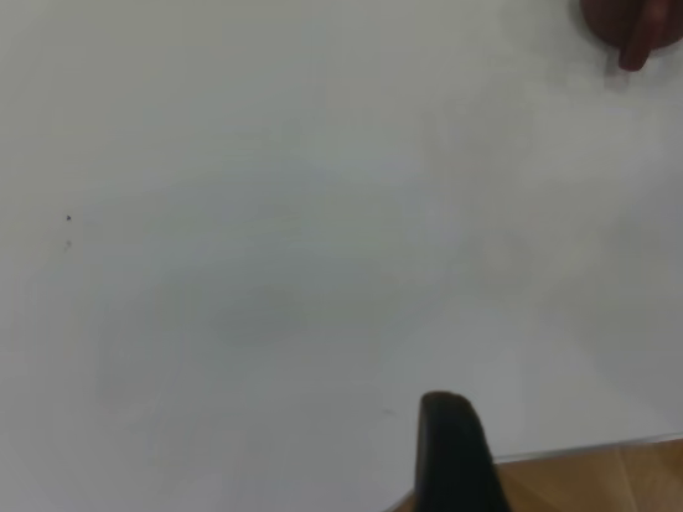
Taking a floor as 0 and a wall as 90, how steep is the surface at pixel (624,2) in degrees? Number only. 86
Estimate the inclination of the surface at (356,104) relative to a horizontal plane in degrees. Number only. 0
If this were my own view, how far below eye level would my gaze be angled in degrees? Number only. 64
